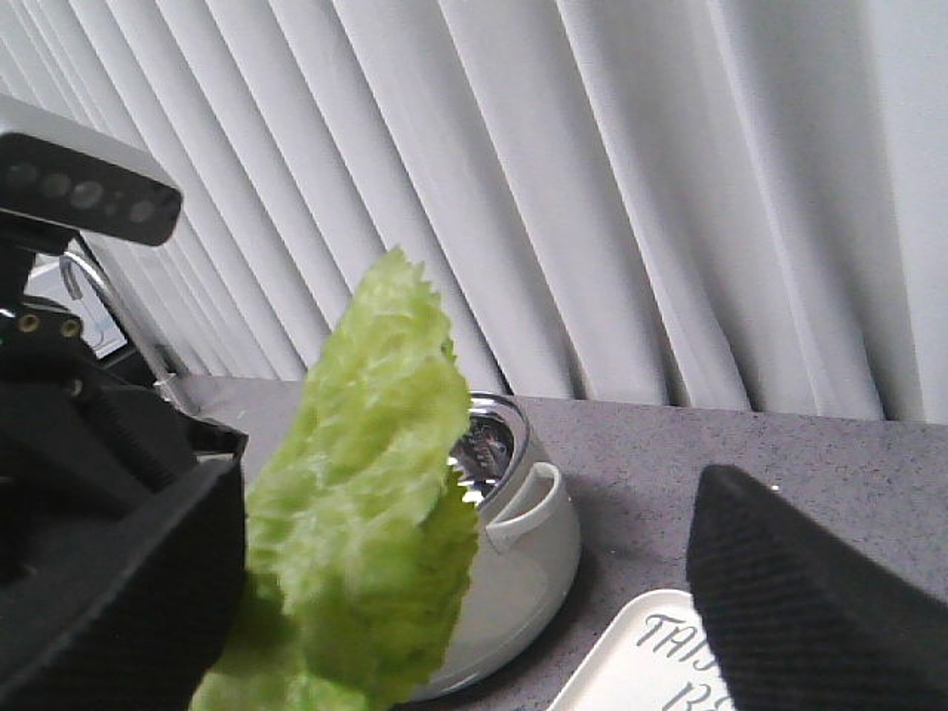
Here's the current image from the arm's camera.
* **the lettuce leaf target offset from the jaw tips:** 20 mm left, then 11 mm down, then 11 mm forward
